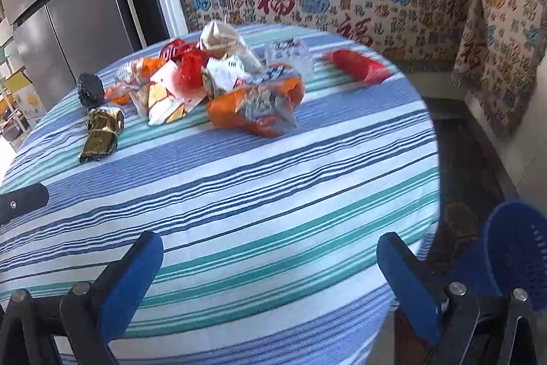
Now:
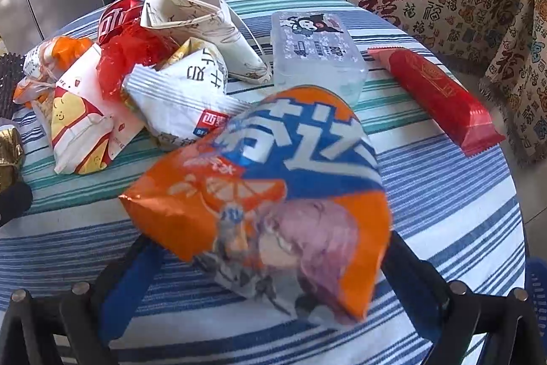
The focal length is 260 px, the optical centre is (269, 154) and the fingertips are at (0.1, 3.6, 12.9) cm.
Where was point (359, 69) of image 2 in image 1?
[308, 60]
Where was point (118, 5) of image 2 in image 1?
[172, 43]
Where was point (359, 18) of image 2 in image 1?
[322, 39]
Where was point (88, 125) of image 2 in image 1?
[169, 101]
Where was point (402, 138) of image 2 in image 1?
[338, 90]
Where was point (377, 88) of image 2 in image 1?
[326, 72]
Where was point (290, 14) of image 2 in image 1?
[275, 41]
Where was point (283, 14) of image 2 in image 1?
[271, 42]
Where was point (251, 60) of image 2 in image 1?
[255, 64]
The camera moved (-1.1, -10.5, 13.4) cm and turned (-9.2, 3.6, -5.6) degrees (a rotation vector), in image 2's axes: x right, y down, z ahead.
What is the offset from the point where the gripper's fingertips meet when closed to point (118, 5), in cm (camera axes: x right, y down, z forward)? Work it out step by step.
Match in image 1: (172, 43)
Lens distortion: too large to triangulate
Depth ≈ 18.3 cm
Right of the camera ≈ -14.1 cm
Down from the camera ≈ -14.0 cm
From the fingertips = (right, down, depth) - fingertips = (-14.1, -14.0, 18.3) - (0.1, 3.6, 12.9) = (-14.2, -17.6, 5.4) cm
Would the fingertips close on that exact spot? no
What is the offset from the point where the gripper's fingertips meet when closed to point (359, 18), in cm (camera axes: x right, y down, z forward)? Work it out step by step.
Match in image 1: (322, 39)
Lens distortion: too large to triangulate
Depth ≈ 25.9 cm
Right of the camera ≈ 10.5 cm
Down from the camera ≈ -15.8 cm
From the fingertips = (right, down, depth) - fingertips = (10.5, -15.8, 25.9) - (0.1, 3.6, 12.9) = (10.4, -19.4, 13.0) cm
Would the fingertips close on that exact spot? no
